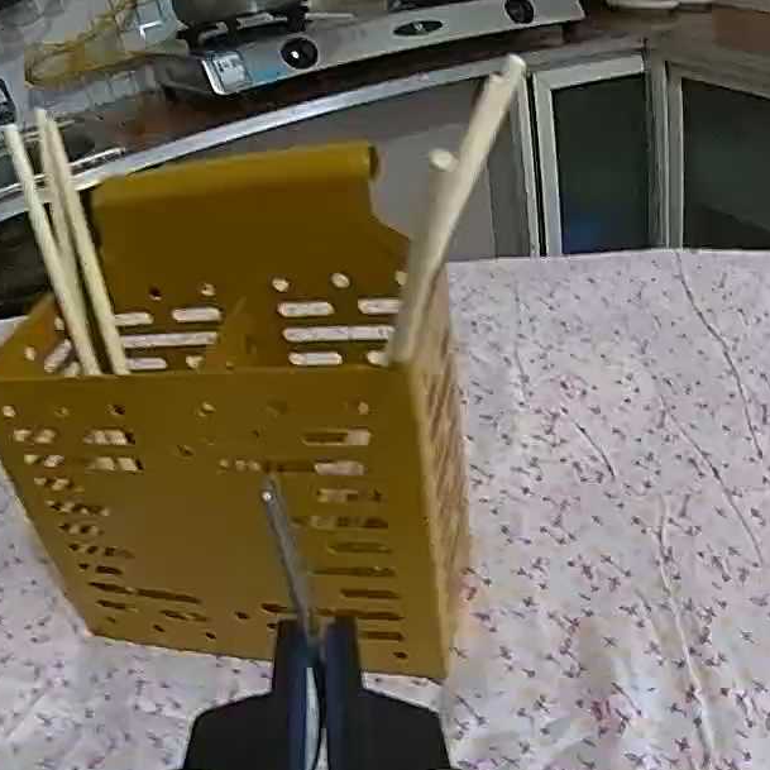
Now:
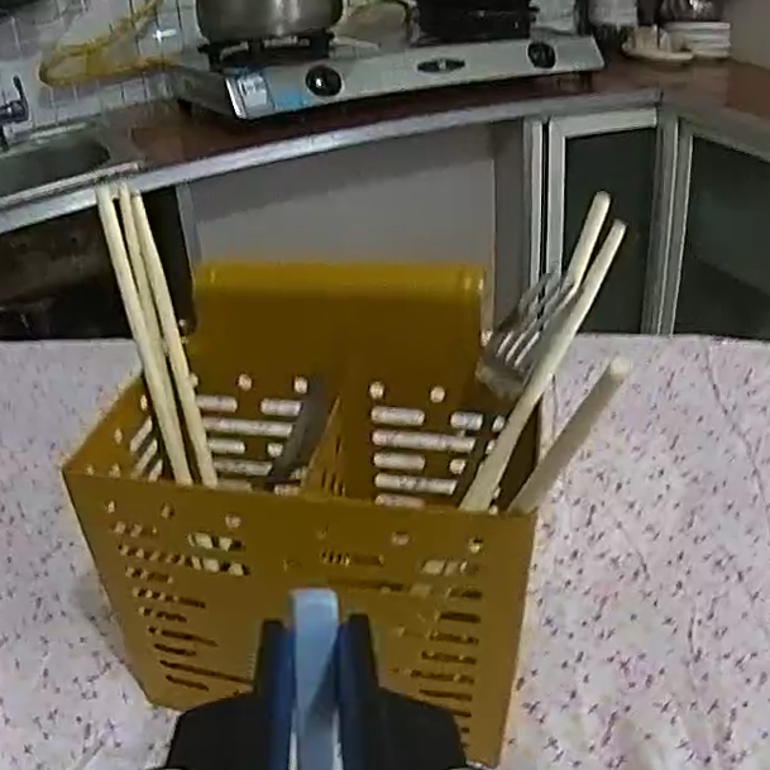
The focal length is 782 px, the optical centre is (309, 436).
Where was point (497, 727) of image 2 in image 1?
[434, 631]
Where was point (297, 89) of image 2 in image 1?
[274, 62]
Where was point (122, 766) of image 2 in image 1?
[68, 707]
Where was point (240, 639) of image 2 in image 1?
[155, 553]
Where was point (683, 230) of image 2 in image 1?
[680, 175]
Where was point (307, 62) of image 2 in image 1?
[283, 36]
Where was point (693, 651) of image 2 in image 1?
[663, 551]
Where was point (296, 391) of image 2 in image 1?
[205, 296]
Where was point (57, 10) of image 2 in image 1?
[36, 12]
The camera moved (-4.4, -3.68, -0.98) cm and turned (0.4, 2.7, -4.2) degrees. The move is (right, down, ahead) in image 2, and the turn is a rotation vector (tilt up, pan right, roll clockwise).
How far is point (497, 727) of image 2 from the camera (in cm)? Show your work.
In image 1: (434, 631)
Lens distortion: too large to triangulate
Estimated depth ≈ 26.8 cm
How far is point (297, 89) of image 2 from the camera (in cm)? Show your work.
In image 1: (274, 62)
Lens distortion: too large to triangulate
Estimated depth ≈ 106.7 cm
